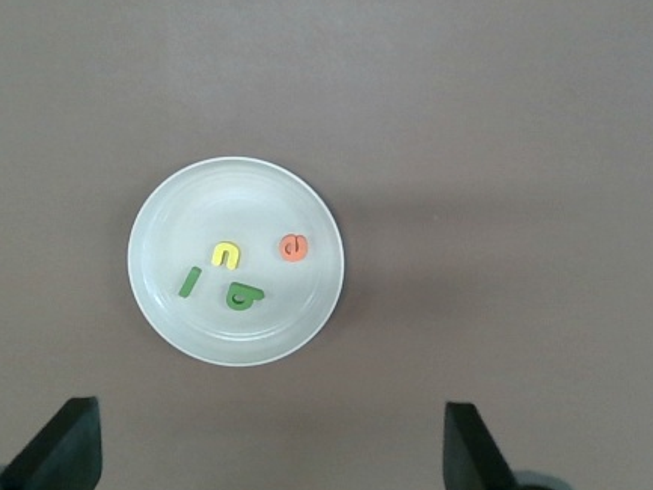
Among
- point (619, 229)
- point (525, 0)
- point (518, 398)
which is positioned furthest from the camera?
point (518, 398)

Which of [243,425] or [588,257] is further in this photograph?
[243,425]

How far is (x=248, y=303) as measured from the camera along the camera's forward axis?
0.56 m

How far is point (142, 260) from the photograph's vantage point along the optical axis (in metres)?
0.54

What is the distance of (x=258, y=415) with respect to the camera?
1.964 feet

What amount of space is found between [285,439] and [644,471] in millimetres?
368

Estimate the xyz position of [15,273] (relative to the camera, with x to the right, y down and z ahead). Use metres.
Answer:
(-0.301, 0.028, 0.560)

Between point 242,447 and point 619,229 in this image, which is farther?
point 242,447

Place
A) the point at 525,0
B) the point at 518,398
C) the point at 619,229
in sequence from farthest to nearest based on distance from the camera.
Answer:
the point at 518,398
the point at 619,229
the point at 525,0

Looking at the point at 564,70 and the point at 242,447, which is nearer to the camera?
the point at 564,70

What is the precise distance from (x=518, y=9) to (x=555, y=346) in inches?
12.70

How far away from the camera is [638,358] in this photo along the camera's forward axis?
23.17 inches

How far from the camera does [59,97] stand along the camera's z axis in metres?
0.52

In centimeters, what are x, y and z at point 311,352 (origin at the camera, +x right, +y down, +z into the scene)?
(-1.5, 10.4, 58.3)

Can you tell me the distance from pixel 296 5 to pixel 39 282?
1.179ft

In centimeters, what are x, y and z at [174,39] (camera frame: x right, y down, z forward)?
(-13.7, -18.5, 51.0)

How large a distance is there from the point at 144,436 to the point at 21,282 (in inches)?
7.73

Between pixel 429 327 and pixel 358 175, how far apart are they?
0.17 metres

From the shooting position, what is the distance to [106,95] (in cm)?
52.1

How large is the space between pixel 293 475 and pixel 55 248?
1.082 ft

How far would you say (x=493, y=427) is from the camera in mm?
603

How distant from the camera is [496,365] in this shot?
0.59 meters

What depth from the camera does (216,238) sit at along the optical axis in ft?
1.81
